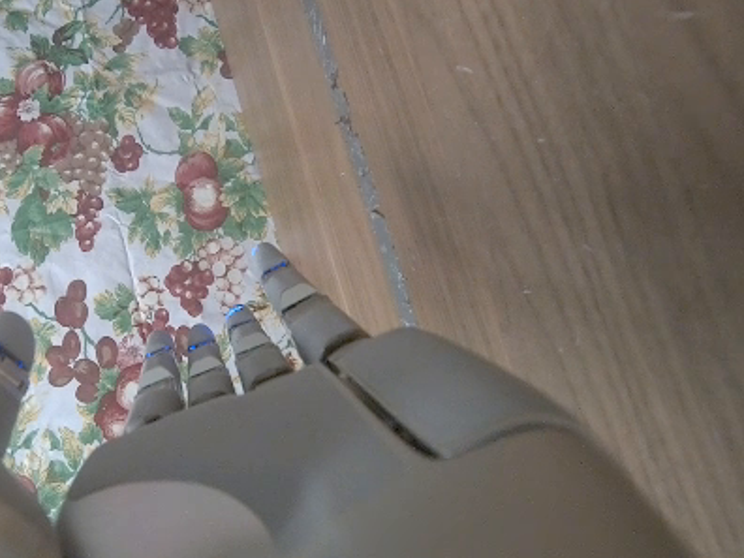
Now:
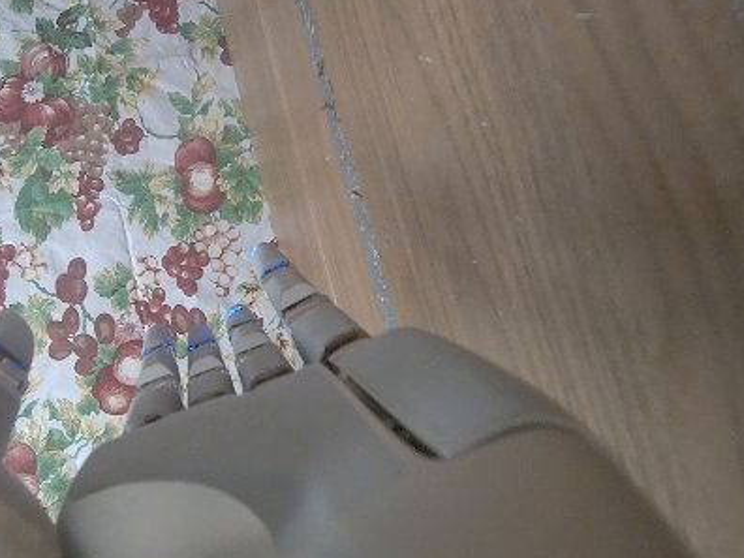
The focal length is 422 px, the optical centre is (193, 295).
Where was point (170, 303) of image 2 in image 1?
[173, 324]
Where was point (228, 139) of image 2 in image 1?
[230, 154]
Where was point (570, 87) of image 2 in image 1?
[661, 98]
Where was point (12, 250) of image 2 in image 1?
[9, 273]
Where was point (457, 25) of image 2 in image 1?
[505, 30]
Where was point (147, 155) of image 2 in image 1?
[147, 171]
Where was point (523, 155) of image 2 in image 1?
[593, 175]
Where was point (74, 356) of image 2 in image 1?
[75, 382]
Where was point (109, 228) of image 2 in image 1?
[110, 248]
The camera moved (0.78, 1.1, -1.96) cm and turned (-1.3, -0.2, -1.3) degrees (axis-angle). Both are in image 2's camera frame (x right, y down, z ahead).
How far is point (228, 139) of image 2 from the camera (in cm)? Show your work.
Same point in image 1: (230, 154)
Lens distortion: small, but non-square pixels can throw off triangulation
Depth by eye ≈ 55.6 cm
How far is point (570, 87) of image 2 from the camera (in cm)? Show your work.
Same point in image 1: (661, 98)
Lens distortion: small, but non-square pixels can throw off triangulation
Depth by eye ≈ 12.2 cm
